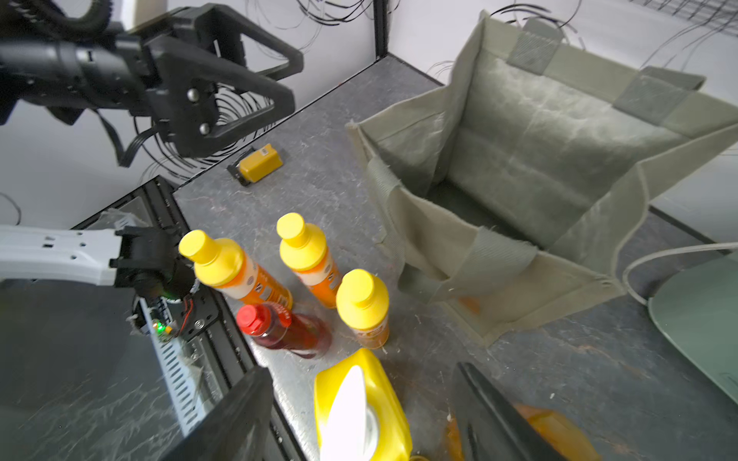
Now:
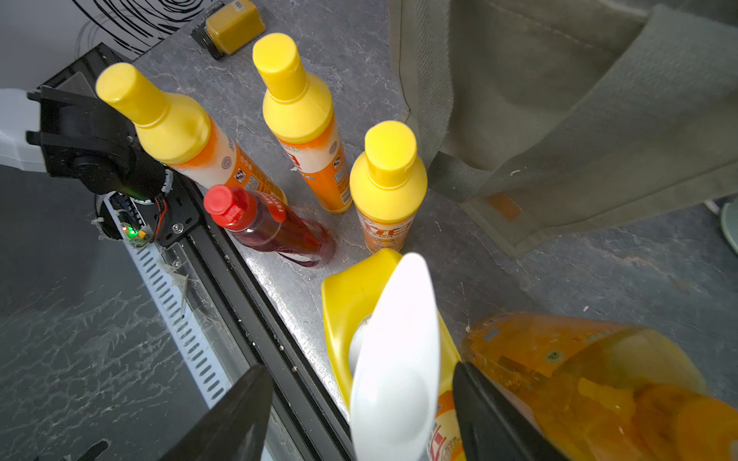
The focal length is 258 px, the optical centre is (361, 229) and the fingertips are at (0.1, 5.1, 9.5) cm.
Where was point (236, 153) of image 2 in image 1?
[258, 271]
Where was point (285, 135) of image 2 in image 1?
[294, 266]
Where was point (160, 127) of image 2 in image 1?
[212, 265]
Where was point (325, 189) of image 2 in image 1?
[322, 294]
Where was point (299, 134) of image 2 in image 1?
[303, 266]
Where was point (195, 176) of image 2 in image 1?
[227, 291]
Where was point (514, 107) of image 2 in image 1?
[450, 243]
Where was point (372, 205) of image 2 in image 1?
[351, 318]
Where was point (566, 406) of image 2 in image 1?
out of view
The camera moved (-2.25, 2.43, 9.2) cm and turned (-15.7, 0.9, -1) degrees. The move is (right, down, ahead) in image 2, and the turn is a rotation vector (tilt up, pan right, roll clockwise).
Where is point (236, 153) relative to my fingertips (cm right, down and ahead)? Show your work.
Match in image 1: (258, 271)
Lens distortion: small, but non-square pixels can throw off triangulation
Depth ≈ 24.8 cm
Right of the camera ≈ -11.9 cm
Down from the camera ≈ -6.8 cm
From the fingertips = (right, down, depth) - fingertips = (-11.9, -6.8, 24.8) - (0.1, 5.1, 9.5) = (-12.0, -11.9, 15.3) cm
Would the fingertips close on that exact spot? no
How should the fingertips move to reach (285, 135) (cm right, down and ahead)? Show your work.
Match in image 1: (294, 266)
Lens distortion: small, but non-square pixels can throw off triangulation
Depth ≈ 19.3 cm
Right of the camera ≈ -5.7 cm
Down from the camera ≈ -6.6 cm
From the fingertips = (right, down, depth) - fingertips = (-5.7, -6.6, 19.3) - (0.1, 5.1, 9.5) = (-5.8, -11.7, 9.8) cm
Would the fingertips close on that exact spot? no
